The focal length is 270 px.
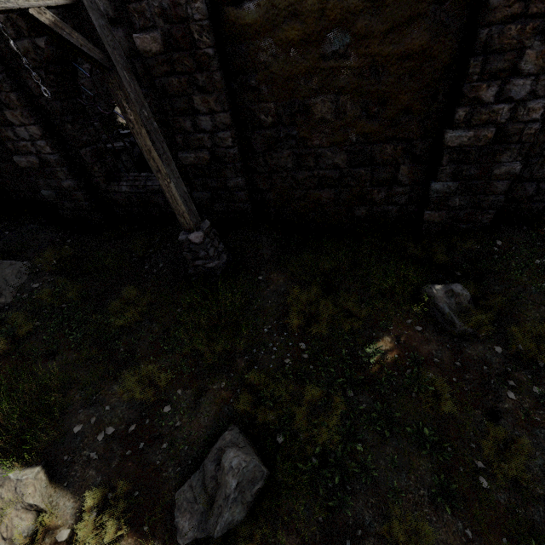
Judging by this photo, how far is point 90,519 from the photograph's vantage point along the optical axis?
3.17 meters

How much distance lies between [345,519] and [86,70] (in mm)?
18181

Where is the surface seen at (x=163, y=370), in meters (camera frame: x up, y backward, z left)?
(-1.78, -4.94, 1.97)

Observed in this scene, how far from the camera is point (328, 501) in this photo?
356cm

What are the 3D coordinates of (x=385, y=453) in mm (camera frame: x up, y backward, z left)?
(-2514, -3785, -1567)

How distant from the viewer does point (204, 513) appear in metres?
3.42

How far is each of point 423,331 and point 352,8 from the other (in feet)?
17.8

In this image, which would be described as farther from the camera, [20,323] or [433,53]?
[20,323]

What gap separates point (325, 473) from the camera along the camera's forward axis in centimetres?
361

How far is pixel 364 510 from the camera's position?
3441 mm

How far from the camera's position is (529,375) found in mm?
4305

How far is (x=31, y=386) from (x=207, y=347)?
2.70m

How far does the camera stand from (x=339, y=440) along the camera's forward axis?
3.92 meters

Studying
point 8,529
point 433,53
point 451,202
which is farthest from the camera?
point 451,202

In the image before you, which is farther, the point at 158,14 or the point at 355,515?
the point at 158,14

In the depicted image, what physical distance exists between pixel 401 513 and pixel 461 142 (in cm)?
574

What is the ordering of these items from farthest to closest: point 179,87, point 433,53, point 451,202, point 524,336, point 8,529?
point 451,202 > point 179,87 > point 524,336 > point 433,53 > point 8,529

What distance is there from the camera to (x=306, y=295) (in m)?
5.30

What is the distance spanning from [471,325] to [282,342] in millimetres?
3380

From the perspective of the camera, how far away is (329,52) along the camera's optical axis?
4562 millimetres

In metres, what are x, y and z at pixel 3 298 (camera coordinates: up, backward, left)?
(-0.56, -5.88, 5.79)

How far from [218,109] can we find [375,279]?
4.67 metres
